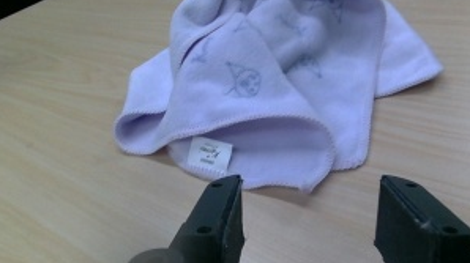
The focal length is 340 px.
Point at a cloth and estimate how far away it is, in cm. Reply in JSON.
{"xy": [254, 68], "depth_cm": 22.6}
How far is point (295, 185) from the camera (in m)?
0.197
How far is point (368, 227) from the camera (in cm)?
17.4
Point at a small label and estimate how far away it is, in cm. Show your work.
Location: (210, 153)
Opposite edges: (206, 167), (213, 141)
Apparent span = √((213 − 206)² + (167 − 141)²) = 27 px
Real span ≈ 1.8 cm
Distance = focal length × real span ÷ apparent span = 340 × 1.8 ÷ 27 = 22.7 cm
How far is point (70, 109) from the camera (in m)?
0.313
